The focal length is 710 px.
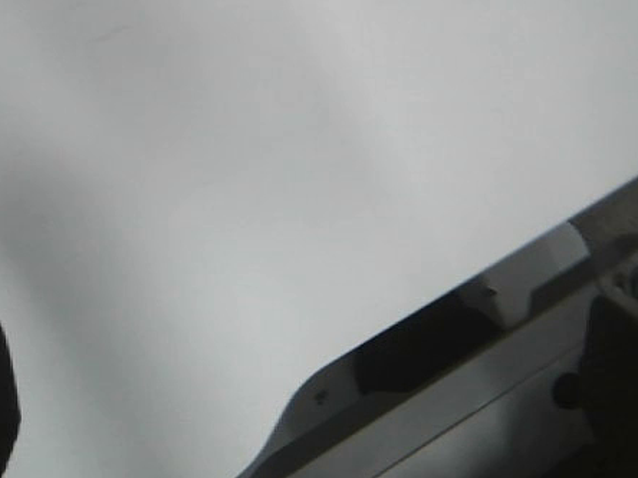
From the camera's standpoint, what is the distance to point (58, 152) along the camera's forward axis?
29.2cm

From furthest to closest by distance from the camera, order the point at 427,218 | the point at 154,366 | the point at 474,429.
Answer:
the point at 474,429, the point at 427,218, the point at 154,366

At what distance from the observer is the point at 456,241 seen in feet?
1.17

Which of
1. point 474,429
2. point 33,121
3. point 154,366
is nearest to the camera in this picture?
point 33,121

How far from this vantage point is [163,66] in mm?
301

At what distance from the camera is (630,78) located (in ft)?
1.24

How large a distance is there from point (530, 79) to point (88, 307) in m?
0.24

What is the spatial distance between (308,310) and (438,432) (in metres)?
0.31

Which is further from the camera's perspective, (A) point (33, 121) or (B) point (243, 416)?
(B) point (243, 416)

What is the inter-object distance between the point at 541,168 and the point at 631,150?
0.06 meters

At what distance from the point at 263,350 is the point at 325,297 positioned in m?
0.04

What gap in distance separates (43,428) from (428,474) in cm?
36.9

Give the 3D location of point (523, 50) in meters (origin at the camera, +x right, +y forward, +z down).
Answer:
(0.103, 0.355, -0.095)

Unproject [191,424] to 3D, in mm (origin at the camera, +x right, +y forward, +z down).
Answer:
(-57, 324, 82)

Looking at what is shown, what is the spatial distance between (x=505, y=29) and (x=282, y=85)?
0.392 ft

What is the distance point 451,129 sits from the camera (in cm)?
34.8

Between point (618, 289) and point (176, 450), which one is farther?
point (618, 289)

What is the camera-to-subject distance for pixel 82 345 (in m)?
0.31

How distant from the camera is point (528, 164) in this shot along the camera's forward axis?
36.4cm

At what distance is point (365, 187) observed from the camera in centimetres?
33.7

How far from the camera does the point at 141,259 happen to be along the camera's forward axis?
309 mm

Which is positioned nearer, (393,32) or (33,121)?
(33,121)

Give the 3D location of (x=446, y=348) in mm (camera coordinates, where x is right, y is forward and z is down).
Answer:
(114, 649, 97)
